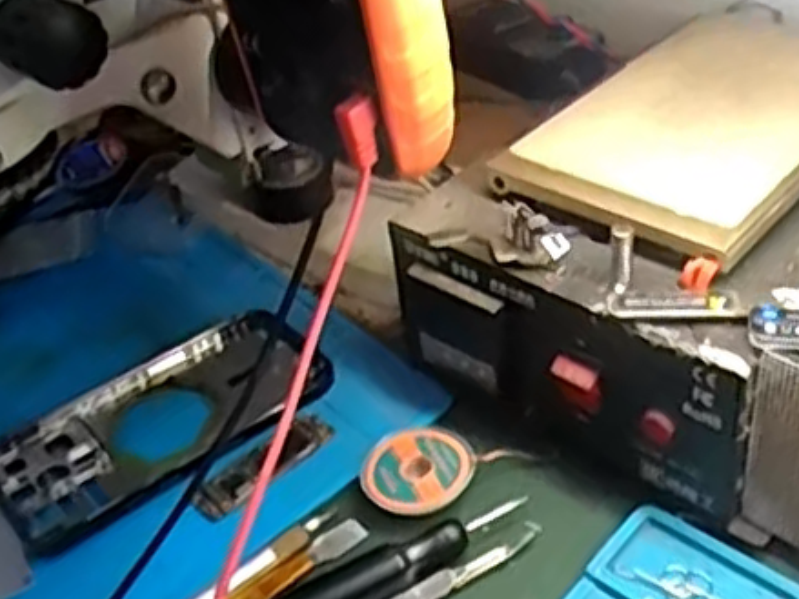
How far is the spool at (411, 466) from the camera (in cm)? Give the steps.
Edge pixels: (360, 471), (476, 471)
Actual size ≈ 4.7 cm
Size in pixels = 476 − 360 = 116 px
Focal length ≈ 1020 px
Distance = focal length × actual size / size in pixels = 1020 × 4.7 / 116 = 41.3 cm
